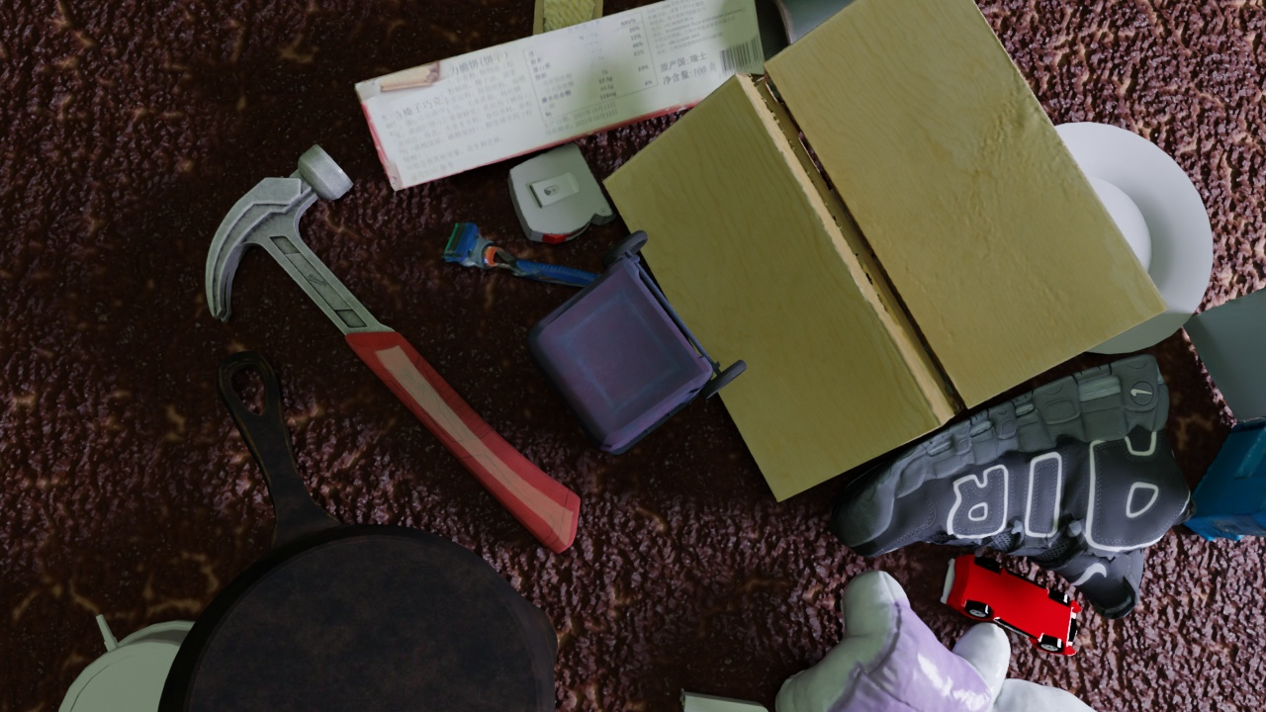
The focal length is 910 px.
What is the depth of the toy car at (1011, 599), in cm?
60.9
